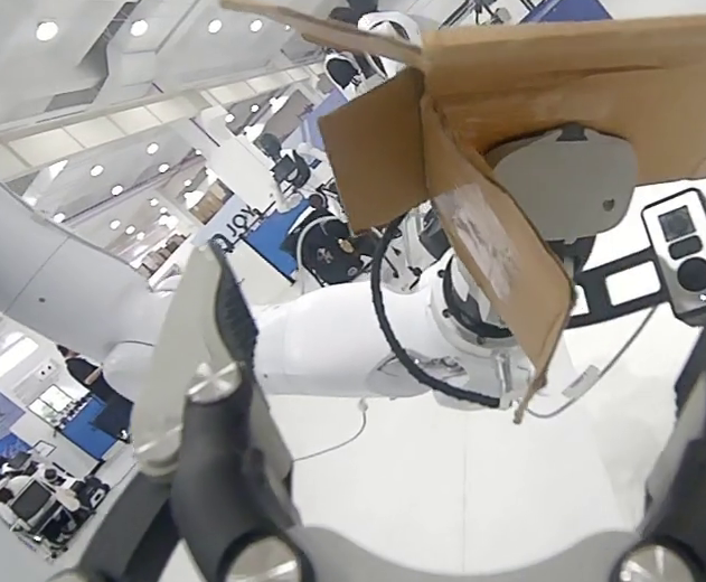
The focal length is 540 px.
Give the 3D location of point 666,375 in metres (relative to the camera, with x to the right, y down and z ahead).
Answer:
(0.244, 0.068, 0.391)

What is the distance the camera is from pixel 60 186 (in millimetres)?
6596

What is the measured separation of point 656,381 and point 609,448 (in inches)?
2.53

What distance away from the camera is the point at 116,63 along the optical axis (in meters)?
6.39

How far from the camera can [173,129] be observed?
674.2 cm

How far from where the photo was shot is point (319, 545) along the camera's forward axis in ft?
0.22

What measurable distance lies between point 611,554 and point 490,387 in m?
0.28

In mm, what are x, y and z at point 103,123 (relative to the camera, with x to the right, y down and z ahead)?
(-2813, -1914, 6468)

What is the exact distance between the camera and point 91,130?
6.40 metres

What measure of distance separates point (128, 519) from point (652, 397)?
0.40 meters

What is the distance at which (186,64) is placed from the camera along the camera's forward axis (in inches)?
267.78

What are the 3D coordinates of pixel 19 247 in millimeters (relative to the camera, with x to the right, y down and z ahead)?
(-276, -37, 494)

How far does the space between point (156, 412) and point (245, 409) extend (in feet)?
0.05

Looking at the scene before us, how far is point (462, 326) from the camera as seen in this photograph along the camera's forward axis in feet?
0.99

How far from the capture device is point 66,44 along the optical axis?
5977mm

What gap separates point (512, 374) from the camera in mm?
318
